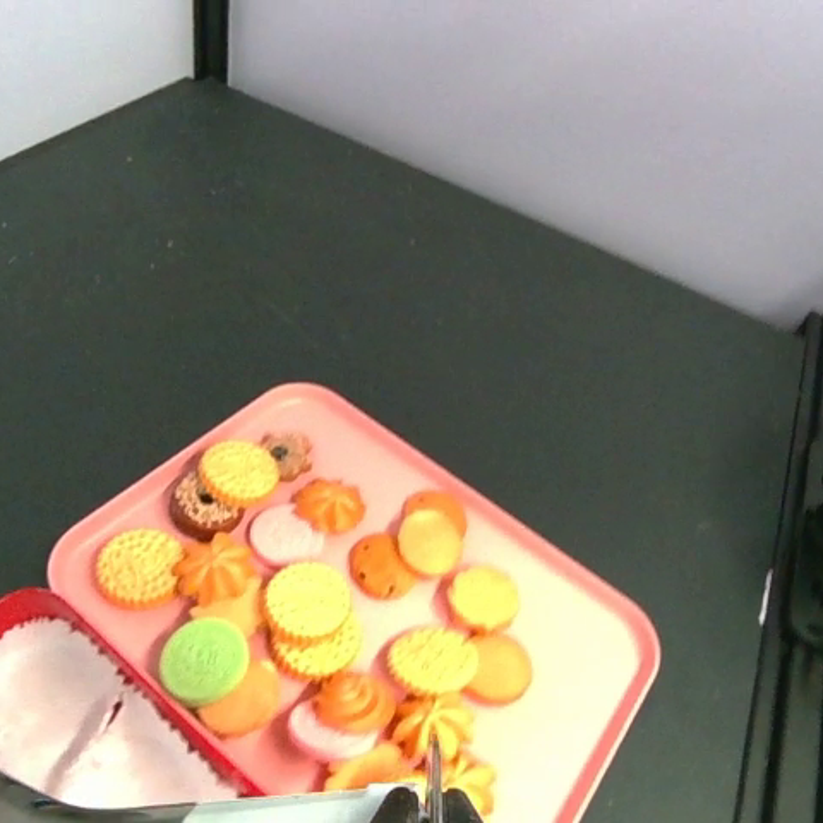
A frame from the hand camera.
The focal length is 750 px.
(1) If the pink tray near column 551, row 738 were slid straight up to the top edge of the photo, would it still be in the right half? Answer in JSON.
Solution: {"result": "yes"}
(2) Should the camera pan left to bring the pink tray near column 551, row 738 to the centre of the shot? Answer in JSON.
Solution: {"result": "no"}
